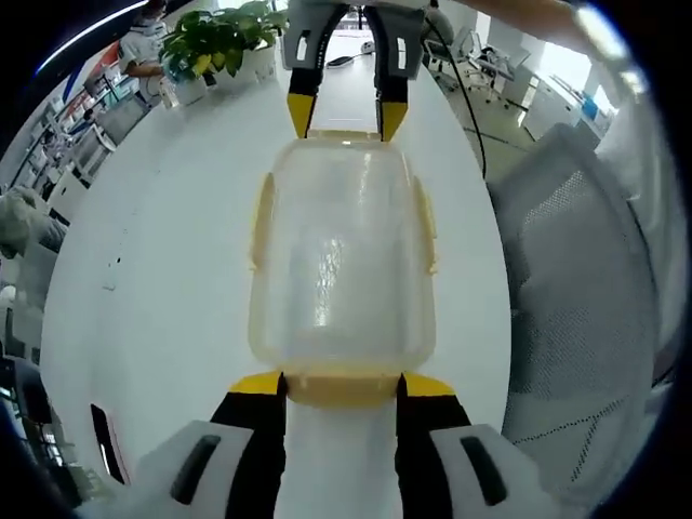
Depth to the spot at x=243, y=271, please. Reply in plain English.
Approximately 0.236 metres.

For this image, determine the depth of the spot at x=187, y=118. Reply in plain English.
Looks like 0.438 metres.

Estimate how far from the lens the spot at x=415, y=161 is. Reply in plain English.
The camera is 0.294 metres from the spot at x=415, y=161.

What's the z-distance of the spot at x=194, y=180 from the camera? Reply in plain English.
That's 0.309 metres.

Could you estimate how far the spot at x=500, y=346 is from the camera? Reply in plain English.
0.191 metres from the camera.

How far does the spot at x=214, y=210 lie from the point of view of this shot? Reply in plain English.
Somewhere near 0.276 metres.

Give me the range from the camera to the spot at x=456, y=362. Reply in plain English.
0.189 metres.

